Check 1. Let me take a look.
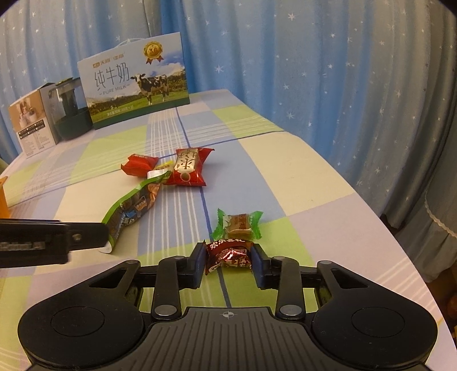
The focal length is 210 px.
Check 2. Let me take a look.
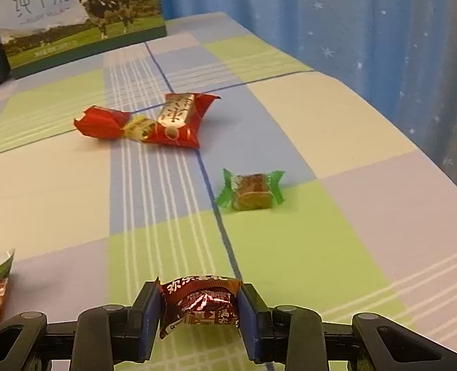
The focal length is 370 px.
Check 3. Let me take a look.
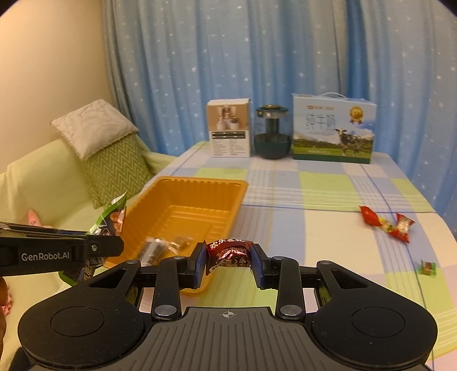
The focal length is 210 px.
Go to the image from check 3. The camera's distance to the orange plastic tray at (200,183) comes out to 46 cm.
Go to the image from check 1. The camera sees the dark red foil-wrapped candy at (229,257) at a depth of 14 cm.
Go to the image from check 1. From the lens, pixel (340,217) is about 20 cm away.
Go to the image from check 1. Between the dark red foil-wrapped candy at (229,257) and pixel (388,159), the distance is 95 cm.
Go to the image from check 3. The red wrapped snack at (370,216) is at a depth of 36 cm.
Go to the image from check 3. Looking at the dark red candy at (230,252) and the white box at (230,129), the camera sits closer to the dark red candy.
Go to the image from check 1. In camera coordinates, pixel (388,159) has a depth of 74 cm.
